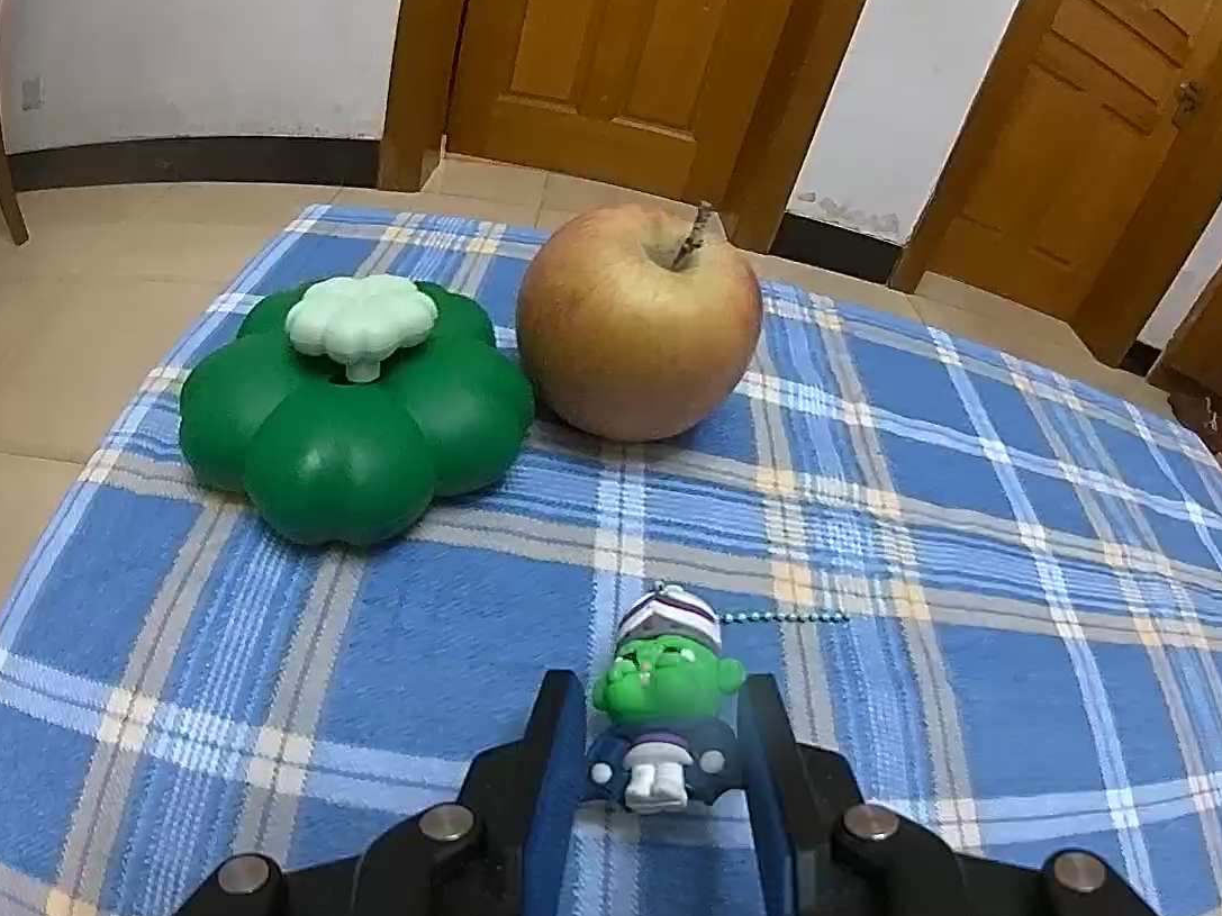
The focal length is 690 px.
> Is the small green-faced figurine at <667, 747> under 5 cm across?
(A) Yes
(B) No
(A)
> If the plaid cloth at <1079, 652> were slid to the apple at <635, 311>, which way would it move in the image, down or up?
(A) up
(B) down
(A)
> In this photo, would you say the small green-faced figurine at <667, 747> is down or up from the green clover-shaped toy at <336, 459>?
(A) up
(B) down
(B)
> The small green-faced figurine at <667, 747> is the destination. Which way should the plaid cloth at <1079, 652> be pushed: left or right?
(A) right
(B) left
(B)
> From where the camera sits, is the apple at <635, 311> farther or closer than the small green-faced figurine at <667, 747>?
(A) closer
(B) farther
(B)
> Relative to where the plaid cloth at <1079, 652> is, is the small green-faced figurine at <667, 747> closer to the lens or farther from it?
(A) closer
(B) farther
(A)
